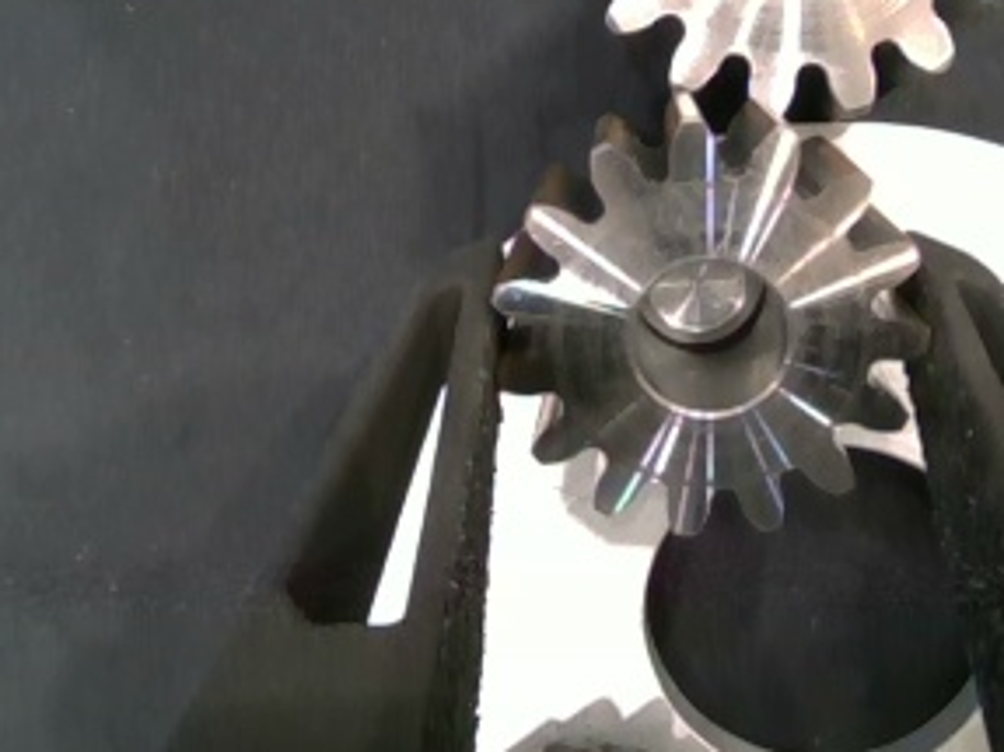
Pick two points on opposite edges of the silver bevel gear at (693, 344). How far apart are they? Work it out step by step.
Physical span ~ 3.7 cm
Edge pixels: (603, 452), (846, 163)
Span in the image = sqrt((846 - 603)**2 + (452 - 163)**2) = 378 px
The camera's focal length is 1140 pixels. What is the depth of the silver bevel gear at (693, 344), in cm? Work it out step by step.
Distance from the camera = focal length * physical span / span in the image = 1140 * 3.7 / 378 = 11.2 cm
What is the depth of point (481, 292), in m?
0.110
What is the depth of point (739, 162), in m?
0.108
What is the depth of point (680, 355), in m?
0.109
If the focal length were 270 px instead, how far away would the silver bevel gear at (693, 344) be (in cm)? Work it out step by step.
Distance from the camera = focal length * physical span / span in the image = 270 * 3.7 / 378 = 2.6 cm
